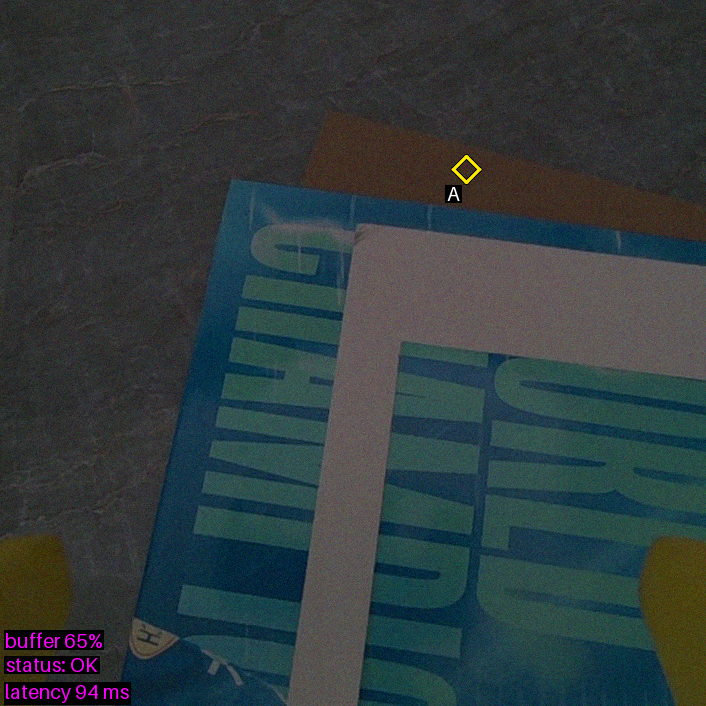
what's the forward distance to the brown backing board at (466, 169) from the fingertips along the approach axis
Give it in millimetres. 198
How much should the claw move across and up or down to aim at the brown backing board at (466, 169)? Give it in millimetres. right 50, then up 32
